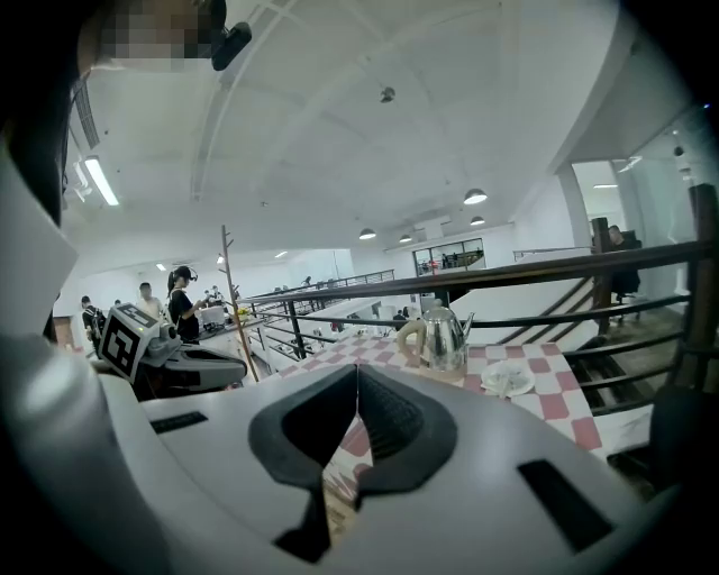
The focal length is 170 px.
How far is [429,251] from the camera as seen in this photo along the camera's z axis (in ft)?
22.012

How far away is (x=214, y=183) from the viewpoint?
2.609 meters

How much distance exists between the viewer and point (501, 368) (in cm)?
37.5

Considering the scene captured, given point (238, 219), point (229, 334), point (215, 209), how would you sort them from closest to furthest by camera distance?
point (229, 334)
point (215, 209)
point (238, 219)

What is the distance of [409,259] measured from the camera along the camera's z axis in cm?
688.5

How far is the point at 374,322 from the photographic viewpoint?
1.006 meters

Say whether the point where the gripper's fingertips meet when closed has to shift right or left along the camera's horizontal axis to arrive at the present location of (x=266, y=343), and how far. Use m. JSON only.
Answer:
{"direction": "left", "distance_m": 1.228}

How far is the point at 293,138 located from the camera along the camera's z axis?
2.356 meters

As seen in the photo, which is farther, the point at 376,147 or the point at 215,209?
the point at 215,209

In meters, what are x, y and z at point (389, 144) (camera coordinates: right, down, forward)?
(0.572, -2.819, 2.805)

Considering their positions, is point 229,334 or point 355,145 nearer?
point 229,334

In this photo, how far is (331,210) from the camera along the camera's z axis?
4.993 m

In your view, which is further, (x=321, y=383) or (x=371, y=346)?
(x=371, y=346)

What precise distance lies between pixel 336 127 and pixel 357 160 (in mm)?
961

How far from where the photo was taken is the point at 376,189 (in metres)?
4.317

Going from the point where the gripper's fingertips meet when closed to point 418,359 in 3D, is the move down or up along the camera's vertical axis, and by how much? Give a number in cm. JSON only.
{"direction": "down", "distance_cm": 18.7}

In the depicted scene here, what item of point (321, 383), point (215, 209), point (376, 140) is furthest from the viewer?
point (215, 209)

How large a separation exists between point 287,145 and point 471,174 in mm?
4385

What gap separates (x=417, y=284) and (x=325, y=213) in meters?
4.894

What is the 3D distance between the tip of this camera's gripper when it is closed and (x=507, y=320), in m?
0.789

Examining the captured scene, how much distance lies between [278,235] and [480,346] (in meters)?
5.537

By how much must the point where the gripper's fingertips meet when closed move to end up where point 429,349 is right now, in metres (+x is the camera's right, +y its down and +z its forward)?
(0.216, 0.144, 0.369)

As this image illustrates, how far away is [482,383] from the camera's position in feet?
1.202

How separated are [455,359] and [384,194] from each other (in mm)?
5095

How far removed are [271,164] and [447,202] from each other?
5.290 meters

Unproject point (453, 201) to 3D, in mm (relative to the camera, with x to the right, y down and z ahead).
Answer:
(3123, -2817, 4982)

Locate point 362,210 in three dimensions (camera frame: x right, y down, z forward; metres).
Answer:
(0.055, -2.464, 5.344)
